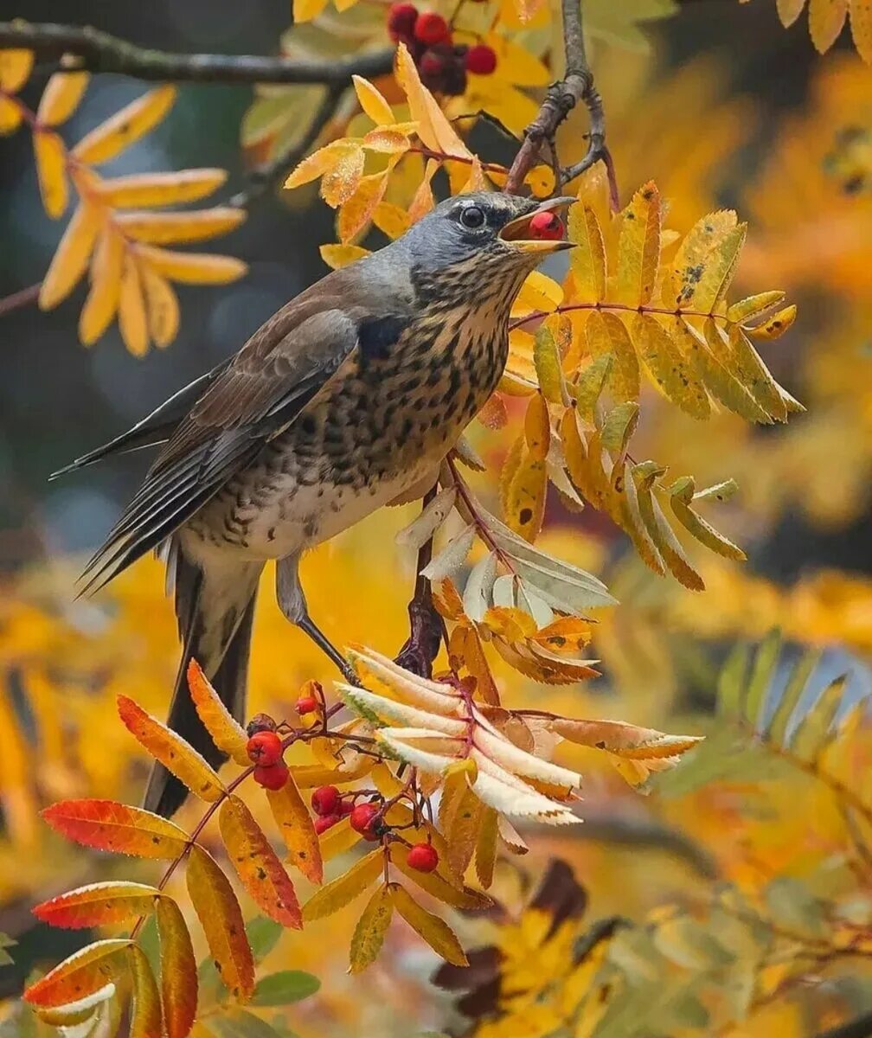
How much distance separates the camera from the orange leaf located at column 221, row 923 (inches)? -> 24.4 in.
which is bigger between the orange leaf located at column 221, row 923 and the bird located at column 317, row 435 -> The bird.
how far away is the bird located at column 317, row 435 from the camera in this shot
I need it in inches. -> 32.6 in.
